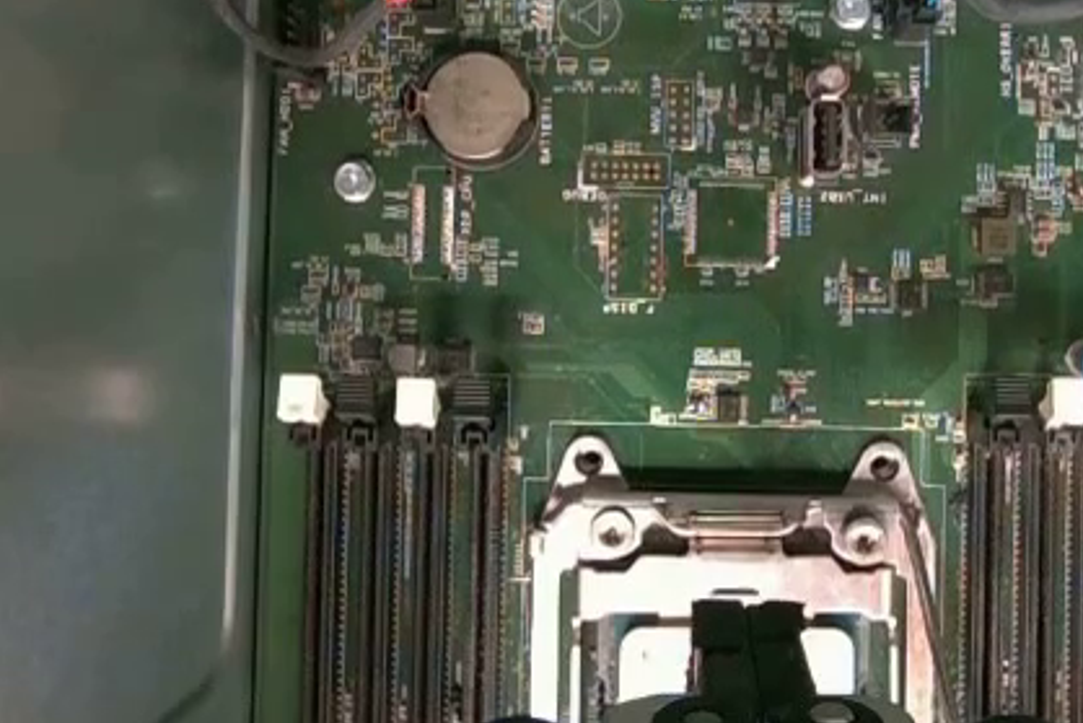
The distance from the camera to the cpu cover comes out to 19 centimeters.
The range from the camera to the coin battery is 19 centimeters.
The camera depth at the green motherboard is 20 centimeters.
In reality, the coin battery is 2 centimeters wide.
